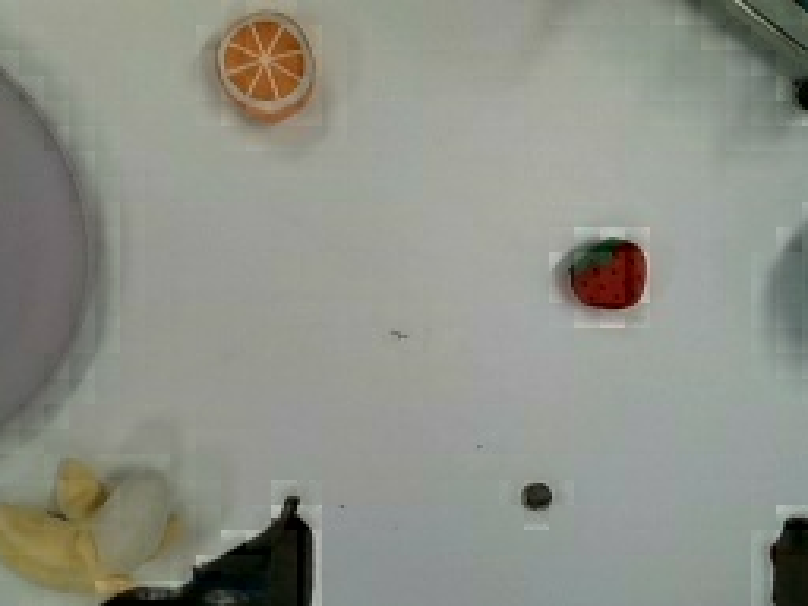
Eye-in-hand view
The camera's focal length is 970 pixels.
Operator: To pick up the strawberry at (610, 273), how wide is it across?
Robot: roughly 0.038 m
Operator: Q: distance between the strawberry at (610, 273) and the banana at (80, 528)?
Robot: roughly 0.303 m
